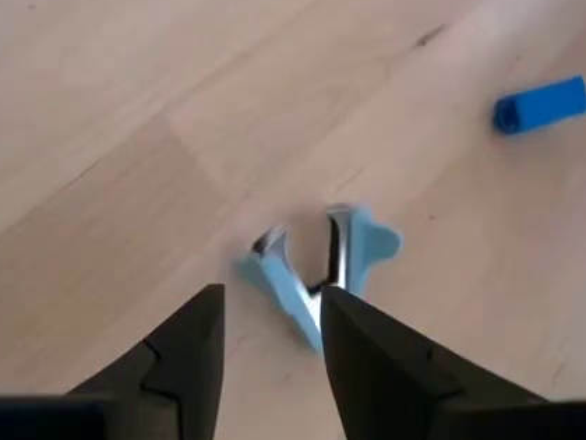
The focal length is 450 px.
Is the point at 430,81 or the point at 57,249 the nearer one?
the point at 57,249

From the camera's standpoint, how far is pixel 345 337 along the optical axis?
0.089 meters

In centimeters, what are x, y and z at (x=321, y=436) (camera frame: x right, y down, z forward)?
(1.1, 8.4, 17.6)

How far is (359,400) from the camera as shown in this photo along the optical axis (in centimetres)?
8.4

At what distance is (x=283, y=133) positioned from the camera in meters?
0.179

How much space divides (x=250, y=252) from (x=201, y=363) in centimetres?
10.0

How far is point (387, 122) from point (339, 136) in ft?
0.080

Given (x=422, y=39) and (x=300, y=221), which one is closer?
(x=300, y=221)

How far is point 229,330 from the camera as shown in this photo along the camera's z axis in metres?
0.164

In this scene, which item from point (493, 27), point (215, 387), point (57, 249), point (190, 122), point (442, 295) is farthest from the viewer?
point (493, 27)

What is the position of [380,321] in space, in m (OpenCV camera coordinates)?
(0.016, 0.019, 0.087)

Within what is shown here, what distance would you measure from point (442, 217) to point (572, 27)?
5.15 inches

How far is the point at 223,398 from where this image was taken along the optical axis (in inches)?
6.34

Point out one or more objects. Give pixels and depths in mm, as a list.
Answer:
- light blue staple remover (359, 245): 180 mm
- small blue stapler (540, 105): 214 mm

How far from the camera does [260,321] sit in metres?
0.169

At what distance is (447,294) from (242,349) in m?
0.096

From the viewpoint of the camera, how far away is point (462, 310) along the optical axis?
21.0 centimetres

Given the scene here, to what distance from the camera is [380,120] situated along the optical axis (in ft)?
0.651
